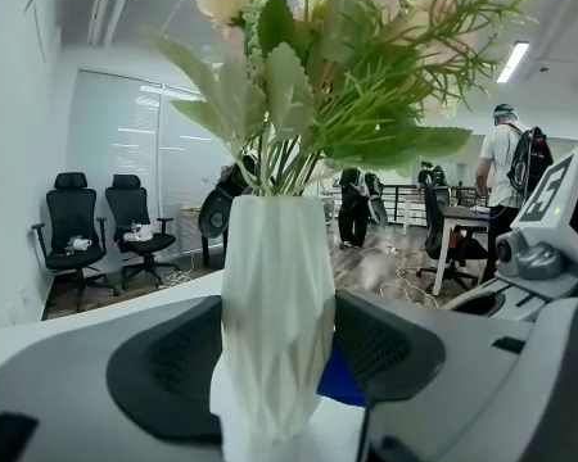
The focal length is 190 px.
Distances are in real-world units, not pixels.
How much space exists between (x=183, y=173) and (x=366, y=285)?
8.528 feet

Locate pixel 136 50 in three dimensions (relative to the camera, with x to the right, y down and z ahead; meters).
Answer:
(-1.847, -2.153, 1.341)

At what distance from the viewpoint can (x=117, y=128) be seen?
1536 millimetres

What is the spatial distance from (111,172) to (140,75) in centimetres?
127.6

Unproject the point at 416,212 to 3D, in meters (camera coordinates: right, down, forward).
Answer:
(2.908, -0.357, 4.024)

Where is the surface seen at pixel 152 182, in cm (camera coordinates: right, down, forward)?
(-168.9, -56.0, 202.2)

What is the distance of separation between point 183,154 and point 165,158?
0.263 meters

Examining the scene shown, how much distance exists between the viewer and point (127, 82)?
1440 millimetres

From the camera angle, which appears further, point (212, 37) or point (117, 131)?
point (212, 37)

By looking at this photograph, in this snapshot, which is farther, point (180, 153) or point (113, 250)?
point (180, 153)

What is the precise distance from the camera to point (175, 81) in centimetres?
188.6

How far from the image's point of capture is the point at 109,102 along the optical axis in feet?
4.474

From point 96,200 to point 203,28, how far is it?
2.802 metres

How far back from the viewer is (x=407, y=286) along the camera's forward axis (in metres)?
1.802

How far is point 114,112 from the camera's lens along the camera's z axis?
1.451 metres

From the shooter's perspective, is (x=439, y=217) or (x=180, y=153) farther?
(x=180, y=153)

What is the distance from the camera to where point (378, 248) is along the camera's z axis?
9.716ft

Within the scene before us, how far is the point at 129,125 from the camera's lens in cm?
162.6

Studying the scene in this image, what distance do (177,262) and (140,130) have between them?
1.735 m

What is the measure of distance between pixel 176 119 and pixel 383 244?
3.672 meters

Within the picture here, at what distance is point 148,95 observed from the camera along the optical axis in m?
1.690
